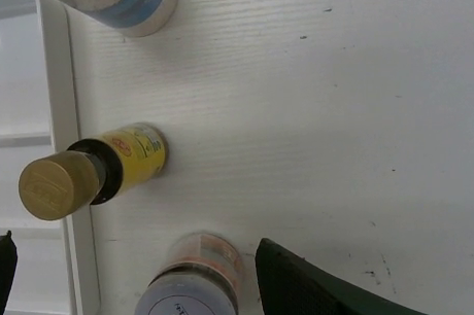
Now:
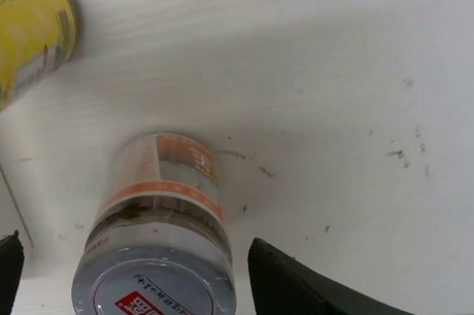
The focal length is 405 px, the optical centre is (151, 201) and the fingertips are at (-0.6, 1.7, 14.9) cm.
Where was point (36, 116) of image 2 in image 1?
[126, 212]
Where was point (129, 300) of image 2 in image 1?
out of view
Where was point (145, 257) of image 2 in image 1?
[183, 293]
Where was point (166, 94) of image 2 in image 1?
[212, 209]
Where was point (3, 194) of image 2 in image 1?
[92, 261]
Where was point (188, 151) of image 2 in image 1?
[221, 247]
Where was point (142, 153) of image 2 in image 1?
[191, 243]
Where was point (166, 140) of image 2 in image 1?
[207, 238]
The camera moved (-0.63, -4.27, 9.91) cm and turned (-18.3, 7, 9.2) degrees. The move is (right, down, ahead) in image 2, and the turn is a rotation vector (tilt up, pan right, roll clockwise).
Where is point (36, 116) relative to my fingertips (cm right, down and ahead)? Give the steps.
Match in image 1: (126, 212)
Lens distortion: small
Corrected for the turn = (126, 212) rotated by (18.3, -7, -9.2) degrees = (65, 87)
Parallax in x = 65 - 36 = 29 px
Pixels from centre = 65 - 151 = -86 px
Depth = (focal length * move right - pixels from centre * move ahead) / parallax = (405 * (-0.63) - (-86) * 9.91) / 29 = (-255.15 - (-852.26)) / 29 = 597.11 / 29 = 20.6 cm
Right of the camera = (x - centre x) * depth / focal length = (36 - 151) * 20.6 / 405 = -5.8 cm
Down from the camera = (y - centre y) * depth / focal length = (116 - 201) * 20.6 / 405 = -4.3 cm
From the fingertips = (right, down, depth) - fingertips = (-5.8, -4.3, 20.6) - (-0.6, 1.7, 14.9) = (-5.2, -6.0, 5.7) cm
Would closing now pinch that exact spot? no
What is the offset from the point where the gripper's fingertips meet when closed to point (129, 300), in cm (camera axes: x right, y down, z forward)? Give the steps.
Match in image 1: out of view, so can't triangulate
Estimated depth: about 14.6 cm
Right of the camera = (x - centre x) * depth / focal length = (129 - 151) * 14.6 / 405 = -0.8 cm
Down from the camera = (y - centre y) * depth / focal length = (300 - 201) * 14.6 / 405 = 3.6 cm
From the fingertips = (right, down, depth) - fingertips = (-0.8, 3.6, 14.6) - (-0.6, 1.7, 14.9) = (-0.2, 1.9, -0.3) cm
Would closing now pinch that exact spot? yes
